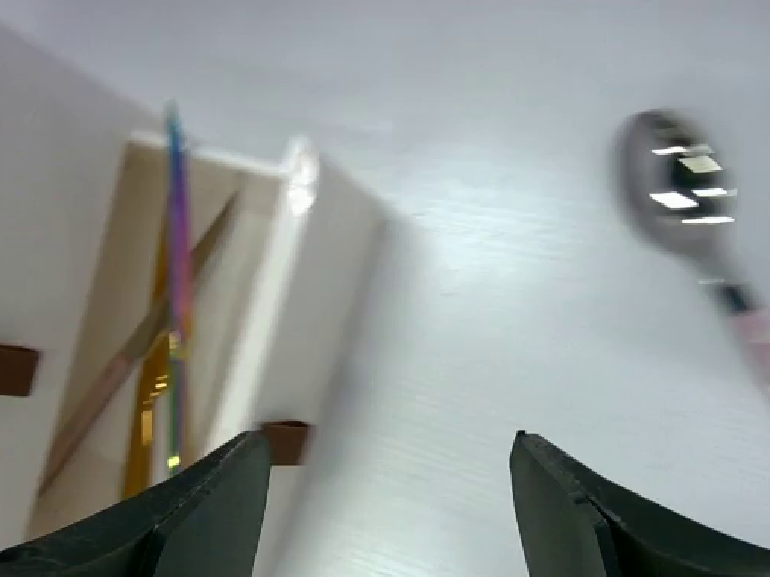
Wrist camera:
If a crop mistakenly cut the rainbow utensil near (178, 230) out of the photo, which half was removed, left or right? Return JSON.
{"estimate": "left"}
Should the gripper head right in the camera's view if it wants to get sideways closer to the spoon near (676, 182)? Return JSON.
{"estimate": "yes"}
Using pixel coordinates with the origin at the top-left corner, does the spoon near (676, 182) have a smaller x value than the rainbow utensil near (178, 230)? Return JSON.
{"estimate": "no"}
